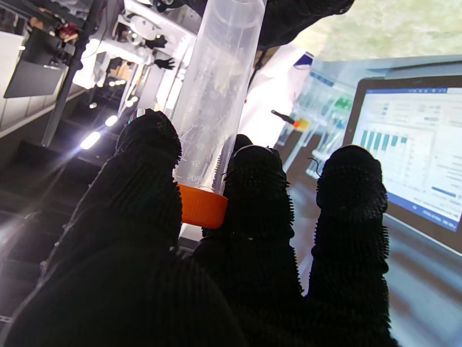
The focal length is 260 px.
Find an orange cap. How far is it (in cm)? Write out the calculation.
Pixel: (201, 206)
Opposite edges: (194, 225), (203, 189)
Apparent span = sqrt((203 - 194)^2 + (225 - 189)^2) = 37 px
Physical span: about 1.6 cm
Depth = focal length * physical span / apparent span = 260 * 1.6 / 37 = 11.2 cm
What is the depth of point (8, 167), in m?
4.45
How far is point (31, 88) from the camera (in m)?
1.08
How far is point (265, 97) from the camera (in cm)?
138.1
